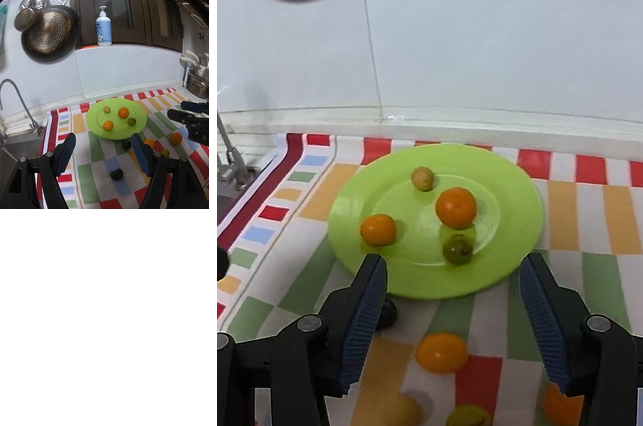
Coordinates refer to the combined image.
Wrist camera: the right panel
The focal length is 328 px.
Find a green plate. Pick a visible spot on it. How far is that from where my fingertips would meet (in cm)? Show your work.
Where the fingertips would meet: at (456, 263), depth ≈ 12.9 cm
Green plate: at (513, 228), depth ≈ 31.1 cm
Ahead = object depth - fingertip depth = 31.1 - 12.9 = 18.2 cm
Right of the fingertips ≈ 5.6 cm
Down from the fingertips ≈ 1.6 cm
Total distance = √(ahead² + right² + down²) = √(18.2² + 5.6² + 1.6²) = 19.1 cm
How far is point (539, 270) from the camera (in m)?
0.103
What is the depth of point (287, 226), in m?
0.341
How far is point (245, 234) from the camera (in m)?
0.330
